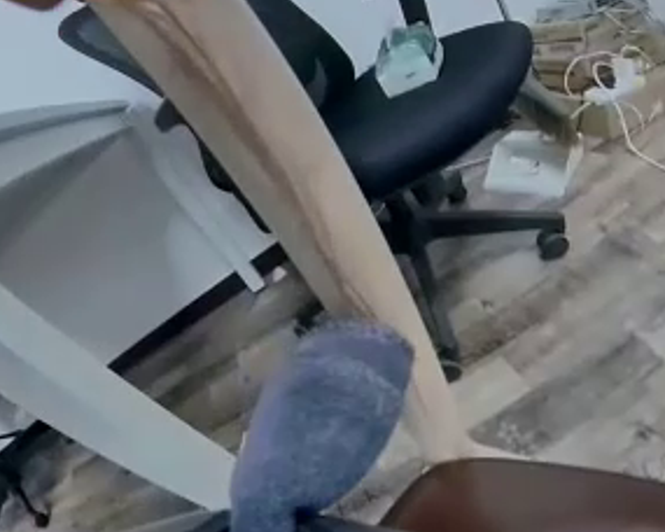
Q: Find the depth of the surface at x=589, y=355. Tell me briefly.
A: About 563 mm.
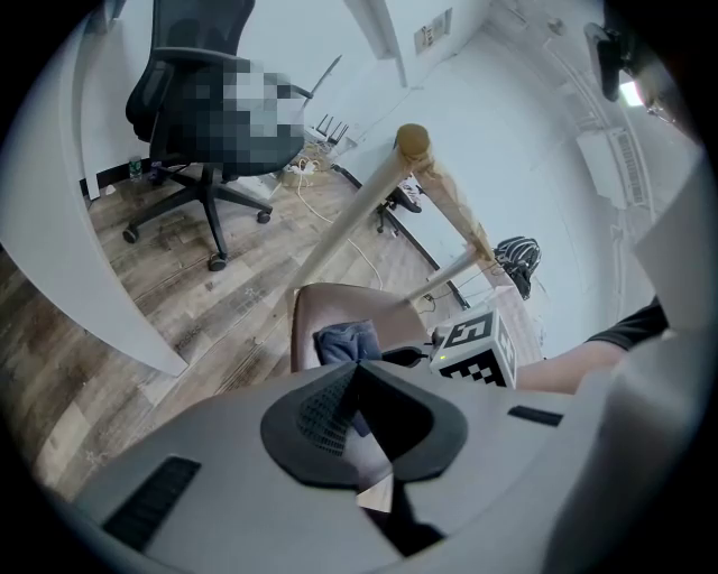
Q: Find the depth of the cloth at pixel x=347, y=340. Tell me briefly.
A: About 237 mm.
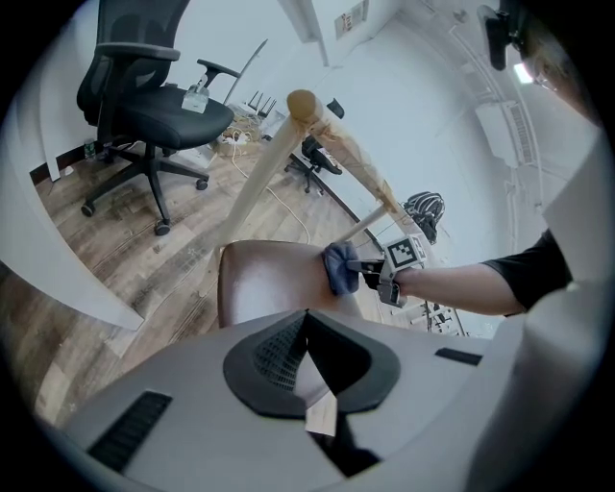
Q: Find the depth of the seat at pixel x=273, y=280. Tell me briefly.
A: About 283 mm.
